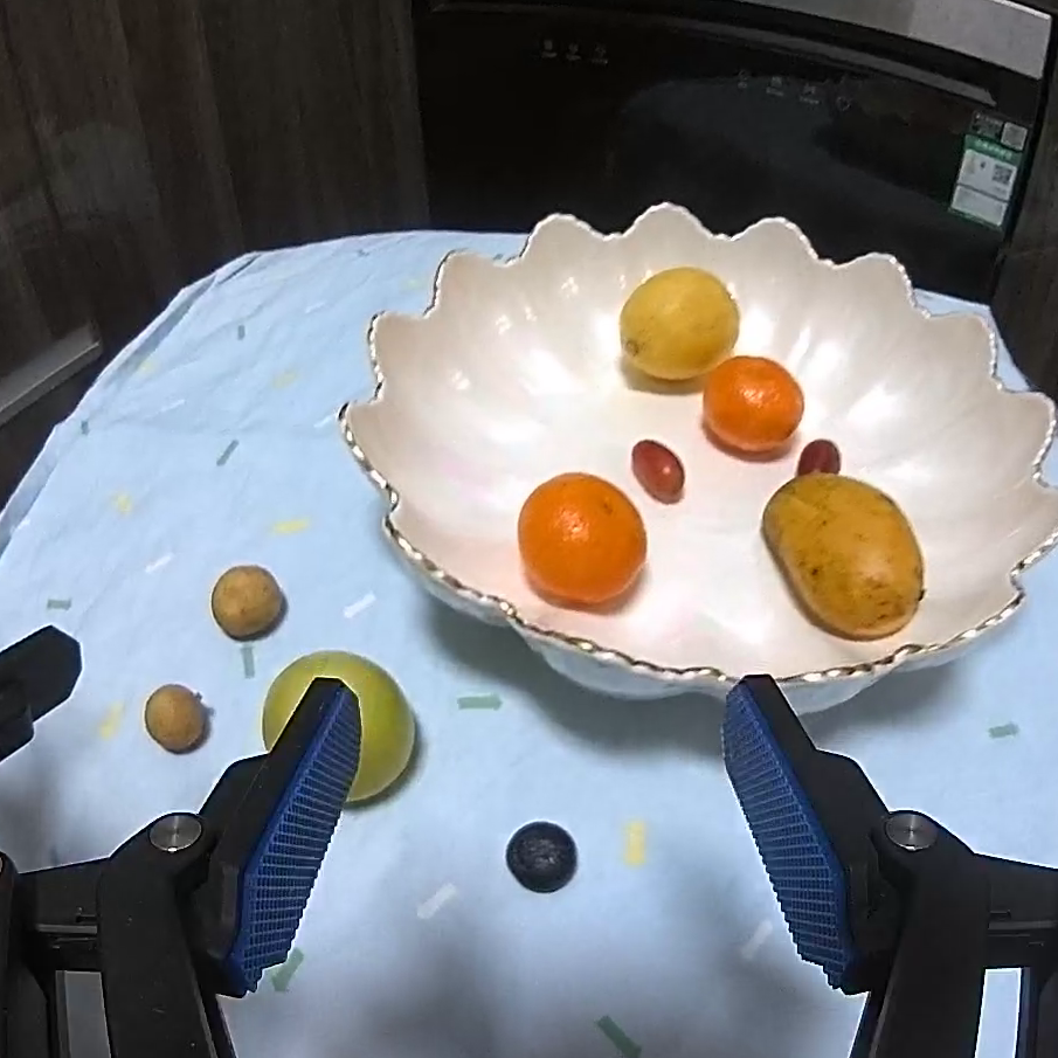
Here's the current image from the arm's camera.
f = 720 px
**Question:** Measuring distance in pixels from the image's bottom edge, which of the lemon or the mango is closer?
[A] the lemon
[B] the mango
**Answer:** B

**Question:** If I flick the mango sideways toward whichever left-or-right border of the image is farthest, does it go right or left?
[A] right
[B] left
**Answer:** B

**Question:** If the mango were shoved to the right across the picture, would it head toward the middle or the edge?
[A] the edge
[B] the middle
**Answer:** A

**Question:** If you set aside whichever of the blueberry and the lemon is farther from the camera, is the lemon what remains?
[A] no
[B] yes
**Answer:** A

